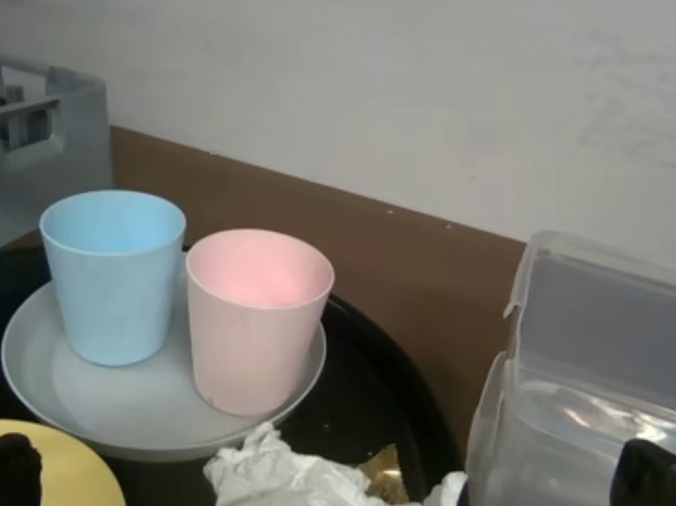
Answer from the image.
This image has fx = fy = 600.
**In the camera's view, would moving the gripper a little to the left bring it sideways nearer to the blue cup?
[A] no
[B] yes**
[B] yes

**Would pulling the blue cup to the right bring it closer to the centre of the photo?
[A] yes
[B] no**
[A] yes

